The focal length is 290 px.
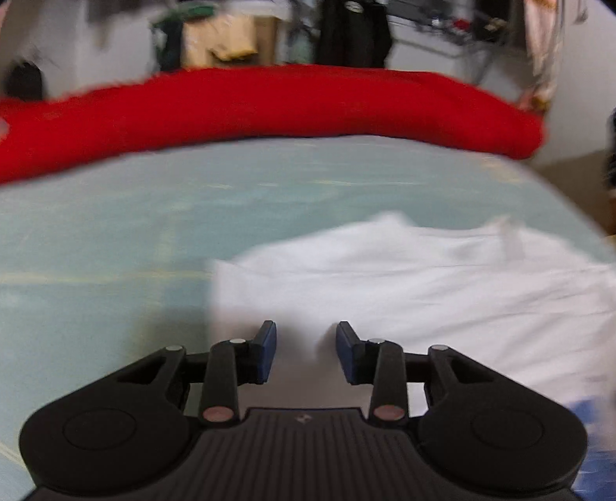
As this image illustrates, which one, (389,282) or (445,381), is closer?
(445,381)

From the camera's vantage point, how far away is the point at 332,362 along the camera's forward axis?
0.453ft

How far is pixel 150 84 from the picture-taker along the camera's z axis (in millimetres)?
412

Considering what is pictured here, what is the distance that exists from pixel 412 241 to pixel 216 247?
151 millimetres

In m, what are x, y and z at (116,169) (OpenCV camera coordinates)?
(-0.276, -0.120, 0.346)

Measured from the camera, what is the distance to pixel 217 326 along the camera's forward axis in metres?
0.151

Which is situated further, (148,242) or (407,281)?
(148,242)

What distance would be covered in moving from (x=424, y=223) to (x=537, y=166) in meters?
1.765

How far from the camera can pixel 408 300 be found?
0.573ft

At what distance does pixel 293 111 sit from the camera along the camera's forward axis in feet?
1.404

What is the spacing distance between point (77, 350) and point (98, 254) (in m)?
0.100

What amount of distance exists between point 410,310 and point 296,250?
0.285 ft

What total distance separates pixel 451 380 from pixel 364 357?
0.132 feet

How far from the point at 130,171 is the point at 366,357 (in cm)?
38.7

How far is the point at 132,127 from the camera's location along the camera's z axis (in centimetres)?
37.0

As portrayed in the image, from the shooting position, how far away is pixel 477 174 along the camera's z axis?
428 mm

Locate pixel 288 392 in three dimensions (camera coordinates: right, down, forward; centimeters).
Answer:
(-0.9, 6.5, 12.3)

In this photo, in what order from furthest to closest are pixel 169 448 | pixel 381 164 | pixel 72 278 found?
pixel 381 164 → pixel 72 278 → pixel 169 448

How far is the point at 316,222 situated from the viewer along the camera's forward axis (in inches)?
9.98

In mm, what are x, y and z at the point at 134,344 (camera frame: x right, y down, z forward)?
(-100, 53, 140)

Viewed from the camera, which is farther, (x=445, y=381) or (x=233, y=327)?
(x=233, y=327)

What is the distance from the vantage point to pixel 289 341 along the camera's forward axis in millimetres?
147

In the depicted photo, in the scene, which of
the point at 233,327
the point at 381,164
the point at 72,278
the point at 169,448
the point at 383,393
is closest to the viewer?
the point at 169,448
